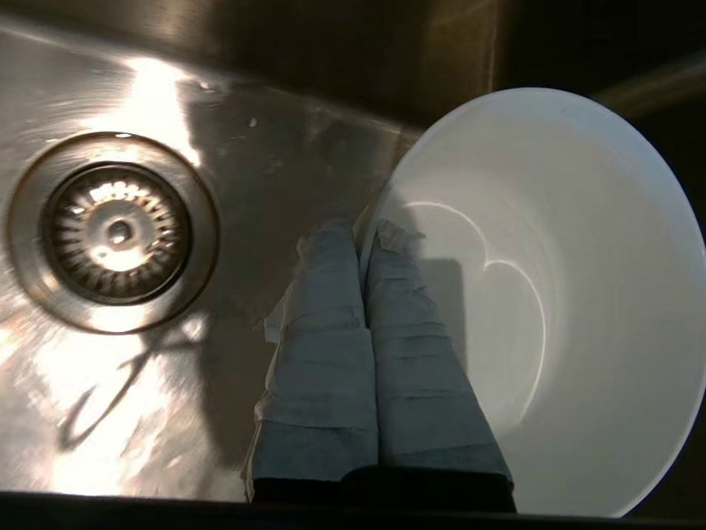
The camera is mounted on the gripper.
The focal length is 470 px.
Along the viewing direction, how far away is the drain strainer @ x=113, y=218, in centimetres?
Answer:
27.7 centimetres
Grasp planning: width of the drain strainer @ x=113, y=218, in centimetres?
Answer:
11.8 centimetres
